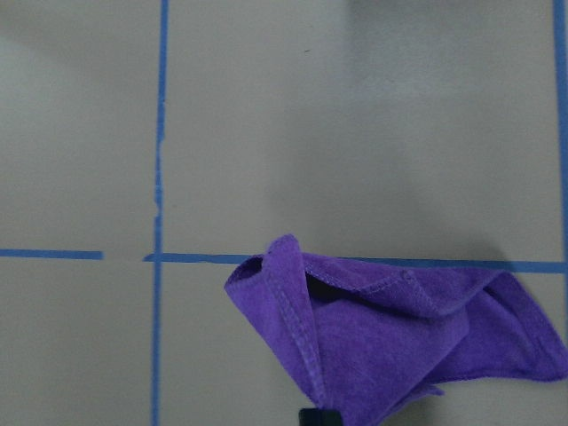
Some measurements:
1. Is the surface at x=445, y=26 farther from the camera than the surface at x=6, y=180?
no
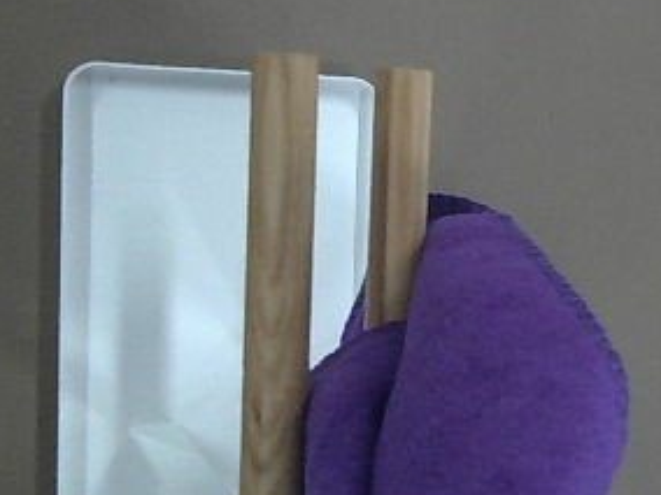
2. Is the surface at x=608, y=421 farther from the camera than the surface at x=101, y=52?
no
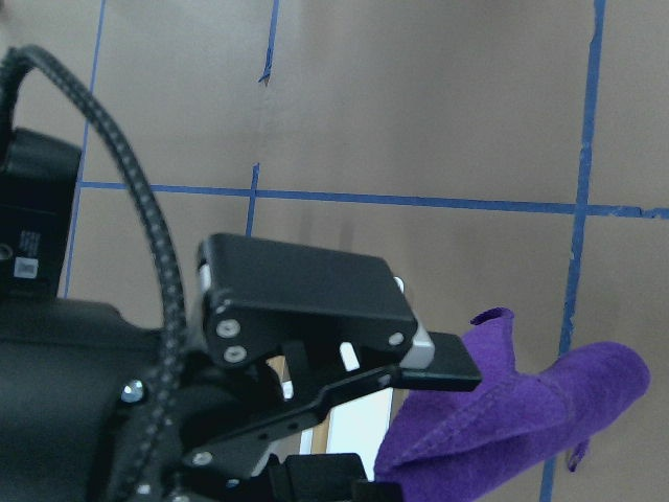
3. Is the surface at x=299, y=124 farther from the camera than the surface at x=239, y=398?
yes
